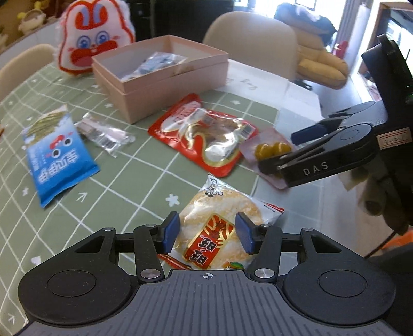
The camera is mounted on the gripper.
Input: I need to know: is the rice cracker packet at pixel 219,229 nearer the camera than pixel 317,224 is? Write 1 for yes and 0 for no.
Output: 1
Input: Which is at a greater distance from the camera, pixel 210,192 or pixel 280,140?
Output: pixel 280,140
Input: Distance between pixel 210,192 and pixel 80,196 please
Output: 152 mm
